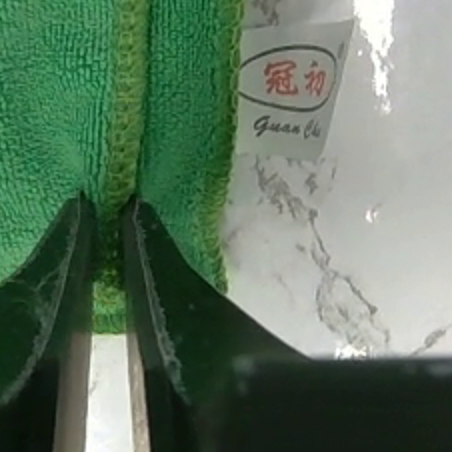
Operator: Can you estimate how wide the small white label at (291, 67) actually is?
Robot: I'd put it at 1.8 cm.
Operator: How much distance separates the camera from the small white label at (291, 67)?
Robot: Roughly 14.2 cm from the viewpoint.
